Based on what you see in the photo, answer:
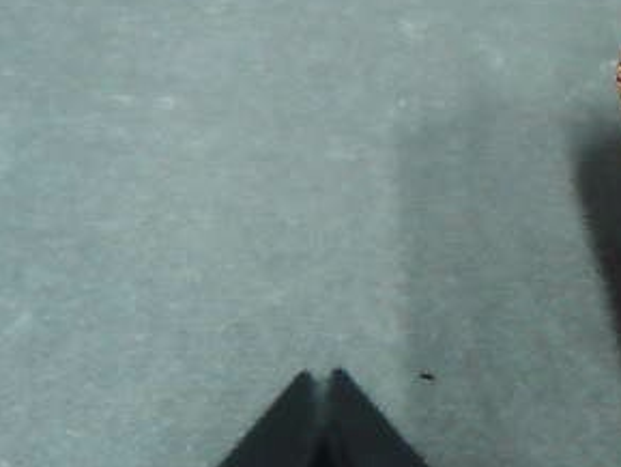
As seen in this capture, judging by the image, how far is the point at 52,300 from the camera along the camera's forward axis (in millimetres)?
296

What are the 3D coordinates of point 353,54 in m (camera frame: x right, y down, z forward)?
(0.018, -0.075, 0.406)

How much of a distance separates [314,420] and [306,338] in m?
0.173

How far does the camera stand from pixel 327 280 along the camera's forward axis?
1.000 ft

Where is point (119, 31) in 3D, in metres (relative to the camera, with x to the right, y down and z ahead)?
(-0.082, -0.086, 0.413)

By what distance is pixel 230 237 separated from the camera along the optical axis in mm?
318

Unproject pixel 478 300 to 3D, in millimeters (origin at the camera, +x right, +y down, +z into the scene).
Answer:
(51, 20, 300)

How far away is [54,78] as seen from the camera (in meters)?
0.385

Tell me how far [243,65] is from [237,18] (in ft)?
0.126

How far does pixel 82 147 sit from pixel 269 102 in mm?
73

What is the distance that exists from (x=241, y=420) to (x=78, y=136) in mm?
142

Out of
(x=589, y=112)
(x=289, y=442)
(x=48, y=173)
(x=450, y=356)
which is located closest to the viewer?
(x=289, y=442)

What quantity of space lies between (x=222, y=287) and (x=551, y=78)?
0.178 meters

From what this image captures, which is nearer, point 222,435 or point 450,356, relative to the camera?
point 222,435

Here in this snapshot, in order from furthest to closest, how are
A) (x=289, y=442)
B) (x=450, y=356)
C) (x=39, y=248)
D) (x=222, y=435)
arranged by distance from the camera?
(x=39, y=248) > (x=450, y=356) > (x=222, y=435) > (x=289, y=442)

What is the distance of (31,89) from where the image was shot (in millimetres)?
377

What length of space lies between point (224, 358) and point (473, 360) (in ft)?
0.234

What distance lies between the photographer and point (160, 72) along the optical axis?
15.37 inches

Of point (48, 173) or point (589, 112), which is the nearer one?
point (48, 173)

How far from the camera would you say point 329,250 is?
31.5cm

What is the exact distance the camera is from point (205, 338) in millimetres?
285

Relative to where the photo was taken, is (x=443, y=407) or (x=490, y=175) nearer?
(x=443, y=407)

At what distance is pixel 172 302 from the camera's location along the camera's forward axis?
0.972 ft
